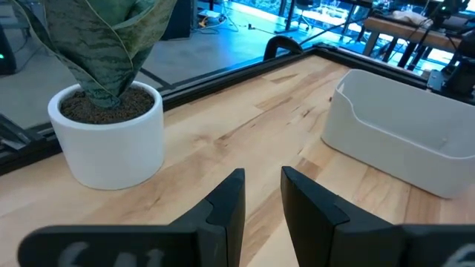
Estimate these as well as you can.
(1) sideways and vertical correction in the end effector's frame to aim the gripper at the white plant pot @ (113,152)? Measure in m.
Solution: It's 0.119 meters to the left and 0.027 meters down.
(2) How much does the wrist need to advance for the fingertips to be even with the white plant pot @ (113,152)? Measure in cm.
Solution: The white plant pot @ (113,152): 9.0 centimeters.
